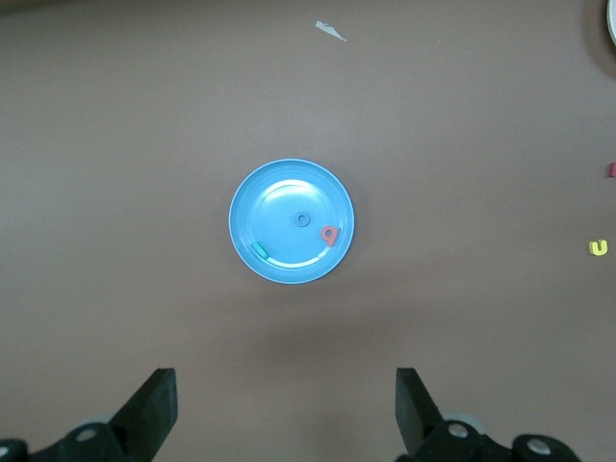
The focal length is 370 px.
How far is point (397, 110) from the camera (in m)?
0.587
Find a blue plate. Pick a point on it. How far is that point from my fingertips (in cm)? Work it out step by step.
Where the fingertips would meet: at (287, 376), depth ≈ 16.4 cm
Blue plate: at (292, 217), depth ≈ 60.3 cm
Ahead = object depth - fingertip depth = 60.3 - 16.4 = 43.9 cm
Right of the fingertips ≈ -2.0 cm
Down from the fingertips ≈ -9.1 cm
Distance = √(ahead² + right² + down²) = √(43.9² + (-2.0)² + (-9.1)²) = 44.9 cm
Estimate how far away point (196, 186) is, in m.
0.606
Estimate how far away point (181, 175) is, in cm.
60.5
